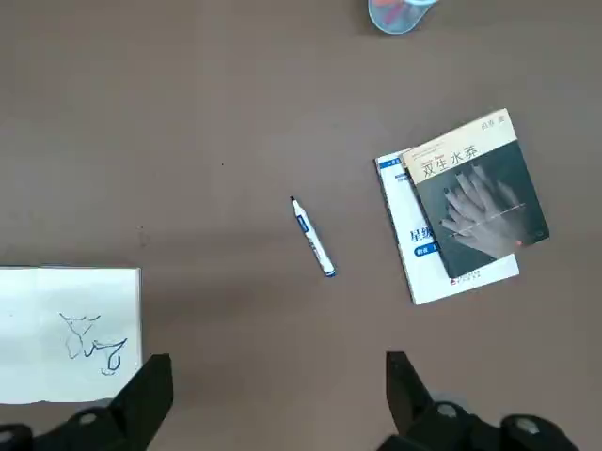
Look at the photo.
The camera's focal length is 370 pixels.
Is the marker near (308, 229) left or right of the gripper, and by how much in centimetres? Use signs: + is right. 1.6
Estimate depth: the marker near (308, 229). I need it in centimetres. 55.3
